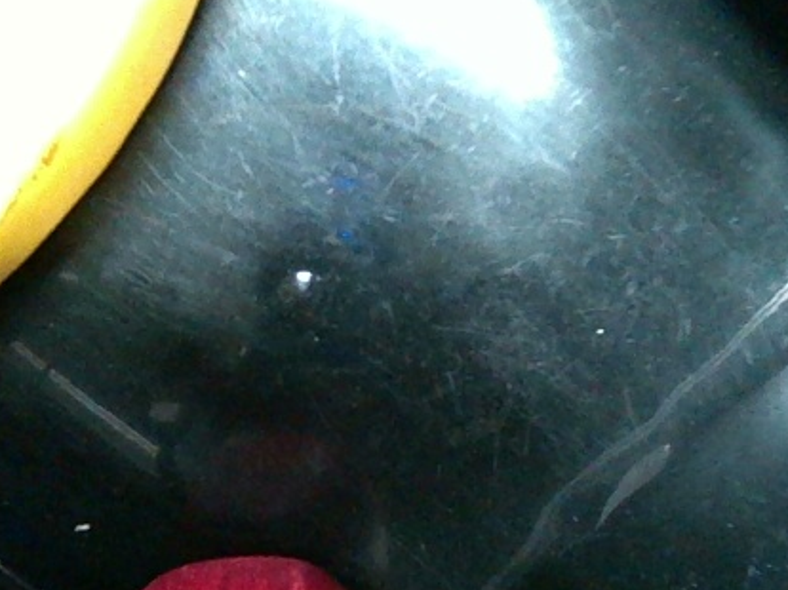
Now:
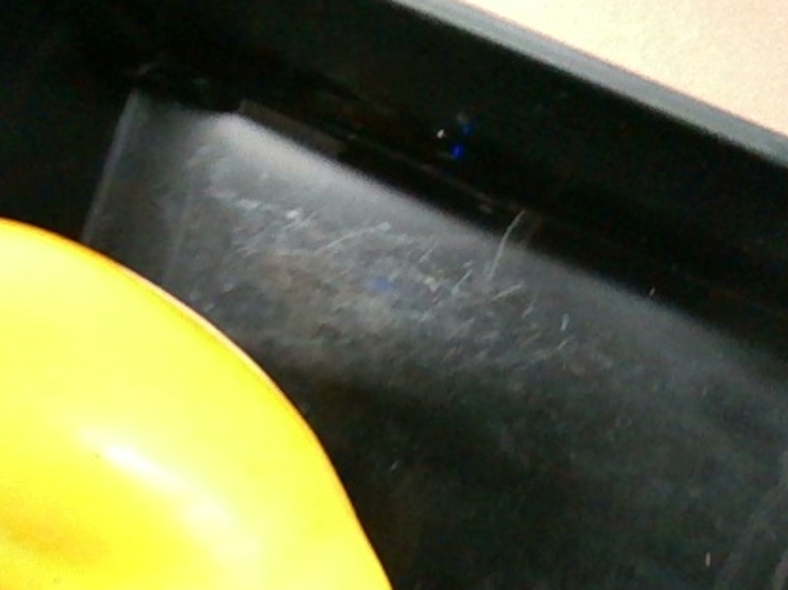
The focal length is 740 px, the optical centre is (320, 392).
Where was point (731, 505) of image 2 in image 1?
[650, 269]
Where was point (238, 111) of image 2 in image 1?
out of view
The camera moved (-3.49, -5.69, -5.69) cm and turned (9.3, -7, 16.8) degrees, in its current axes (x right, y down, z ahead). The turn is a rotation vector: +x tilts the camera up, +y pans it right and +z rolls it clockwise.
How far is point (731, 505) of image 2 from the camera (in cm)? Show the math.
In image 1: (650, 269)
Lens distortion: small
With the camera's turn undone = (650, 269) rotated by (-9.3, 7, -16.8) degrees = (719, 278)
Disparity in y = 278 - 505 = -227 px
Pixels from centre = 278 - 392 = -114 px
Depth = (focal length × move down - pixels from centre × move ahead) / disparity = (740 × (-5.69) - (-114) × (-5.69)) / (-227) = (-4210.6 - 648.66) / (-227) = -4859.26 / (-227) = 21.4 cm
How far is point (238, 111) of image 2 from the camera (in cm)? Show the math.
In image 1: out of view, so can't triangulate
Depth ≈ 20.6 cm
